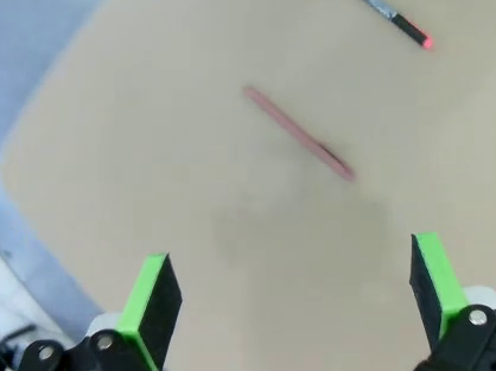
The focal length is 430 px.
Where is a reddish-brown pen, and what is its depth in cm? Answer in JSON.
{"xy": [298, 134], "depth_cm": 42.2}
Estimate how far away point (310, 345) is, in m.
0.407
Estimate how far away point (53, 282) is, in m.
1.486
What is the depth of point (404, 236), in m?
0.404
